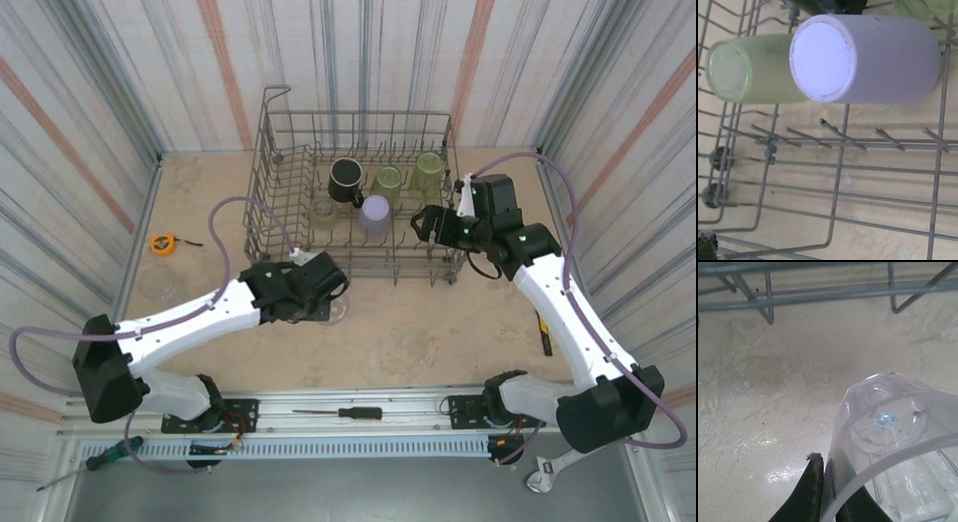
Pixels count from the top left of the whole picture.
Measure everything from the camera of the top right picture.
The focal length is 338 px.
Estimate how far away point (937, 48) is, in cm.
31.1
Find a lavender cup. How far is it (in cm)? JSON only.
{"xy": [868, 56], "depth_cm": 23.0}
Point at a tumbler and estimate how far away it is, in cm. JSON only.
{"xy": [748, 69], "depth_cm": 29.9}
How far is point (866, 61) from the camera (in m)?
0.229
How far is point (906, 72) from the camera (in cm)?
27.0
